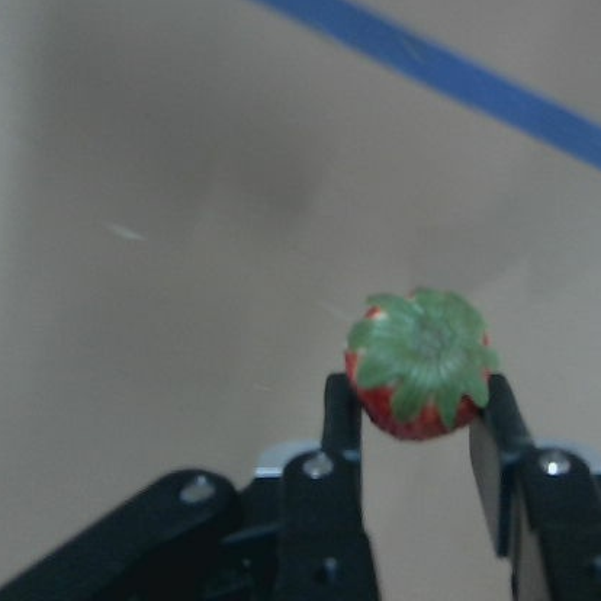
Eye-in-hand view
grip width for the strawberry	3.1 cm.
